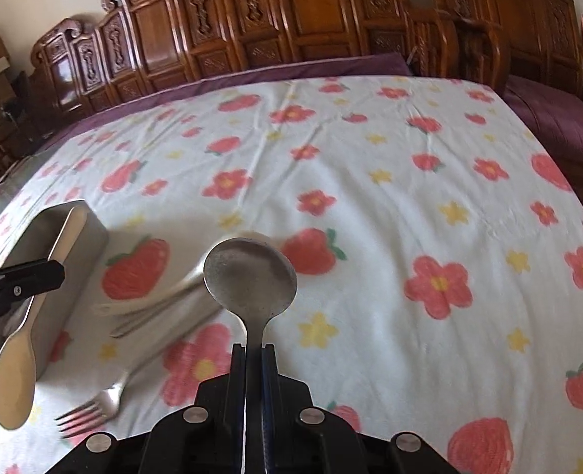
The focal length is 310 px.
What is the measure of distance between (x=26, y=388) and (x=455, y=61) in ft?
2.667

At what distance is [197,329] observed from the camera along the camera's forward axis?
0.219 metres

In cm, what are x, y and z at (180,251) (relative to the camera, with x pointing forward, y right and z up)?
(28.1, -10.5, -1.3)

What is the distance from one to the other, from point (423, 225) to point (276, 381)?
0.693 feet

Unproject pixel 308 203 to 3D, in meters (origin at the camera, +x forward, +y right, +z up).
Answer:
(0.297, 0.017, 0.032)

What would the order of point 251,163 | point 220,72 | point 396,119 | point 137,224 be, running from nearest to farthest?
point 137,224
point 251,163
point 396,119
point 220,72

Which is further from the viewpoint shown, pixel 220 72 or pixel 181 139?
pixel 220 72

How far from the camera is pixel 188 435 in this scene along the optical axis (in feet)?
0.205

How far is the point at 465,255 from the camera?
0.741 feet

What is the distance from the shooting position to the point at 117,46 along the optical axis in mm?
1143

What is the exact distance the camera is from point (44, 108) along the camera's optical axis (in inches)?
54.78

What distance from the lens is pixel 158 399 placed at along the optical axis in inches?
7.12

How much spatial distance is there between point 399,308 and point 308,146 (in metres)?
0.236

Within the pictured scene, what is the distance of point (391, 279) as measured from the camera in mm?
223

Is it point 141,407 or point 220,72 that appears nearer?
point 141,407

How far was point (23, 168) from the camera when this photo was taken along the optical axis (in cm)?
72.6

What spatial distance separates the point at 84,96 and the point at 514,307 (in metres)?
1.918
